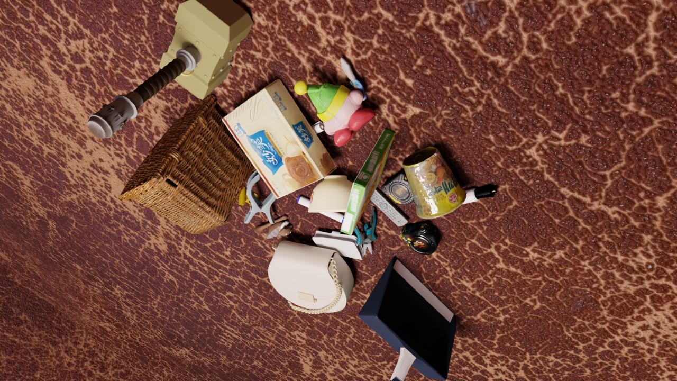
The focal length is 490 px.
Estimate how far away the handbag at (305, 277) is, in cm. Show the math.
Opposite edges: (268, 277), (353, 277)
Physical size ≈ 21.7 cm
Apparent size = 353 − 268 = 85 px
Depth = focal length × physical size / apparent size = 490 × 21.7 / 85 = 125.1 cm
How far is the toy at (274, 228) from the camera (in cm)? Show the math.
Opposite edges: (256, 233), (289, 221)
Physical size ≈ 8.7 cm
Apparent size = √((289 − 256)² + (233 − 221)²) = 35 px
Depth = focal length × physical size / apparent size = 490 × 8.7 / 35 = 121.8 cm
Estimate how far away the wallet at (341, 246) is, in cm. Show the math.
Opposite edges: (312, 237), (361, 249)
Physical size ≈ 12.0 cm
Apparent size = √((361 − 312)² + (249 − 237)²) = 50 px
Depth = focal length × physical size / apparent size = 490 × 12.0 / 50 = 117.6 cm
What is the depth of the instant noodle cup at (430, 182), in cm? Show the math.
Opposite edges: (423, 148), (444, 215)
Physical size ≈ 13.0 cm
Apparent size = √((444 − 423)² + (215 − 148)²) = 70 px
Depth = focal length × physical size / apparent size = 490 × 13.0 / 70 = 91.0 cm
